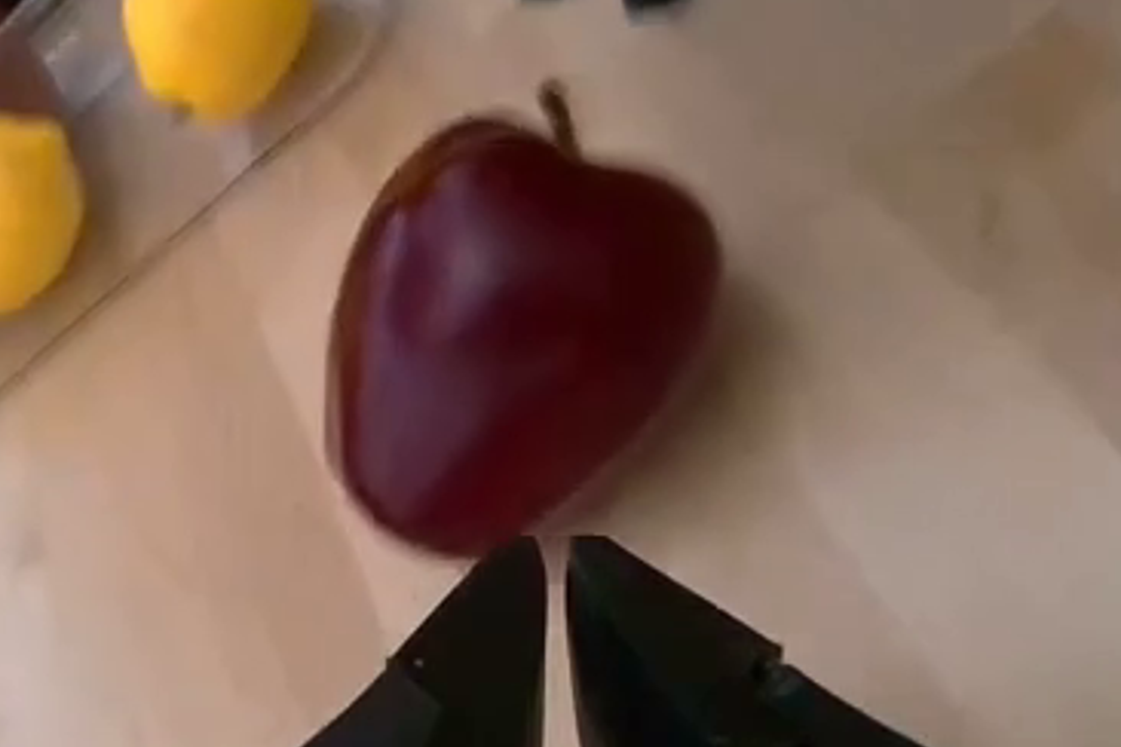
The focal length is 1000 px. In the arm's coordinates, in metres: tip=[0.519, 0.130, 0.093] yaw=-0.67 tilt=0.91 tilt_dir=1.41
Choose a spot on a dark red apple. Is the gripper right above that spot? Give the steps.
Dark red apple: pixel (537, 261)
Going straight down, the gripper lands at: (804, 683)
Gap right in the image ≈ -0.017 m
Gap up in the image ≈ 0.062 m
Image right, in the arm's axes = (cos(yaw), sin(yaw)) = (cos(-0.67), sin(-0.67)) = (0.784, -0.621)
Image up, in the arm's axes = (-sin(yaw), cos(yaw)) = (0.621, 0.784)
Move = gap right × image right + gap up × image up = -0.017 × (0.784, -0.621) + 0.062 × (0.621, 0.784) = (0.025, 0.059) m
New position = tip + move = (0.519, 0.130) + (0.025, 0.059) = (0.544, 0.189) m
Length of the move = √(0.025² + 0.059²) = 0.064 m
Lined up (within 0.02 m)? 0.064 ≥ 0.02, so no
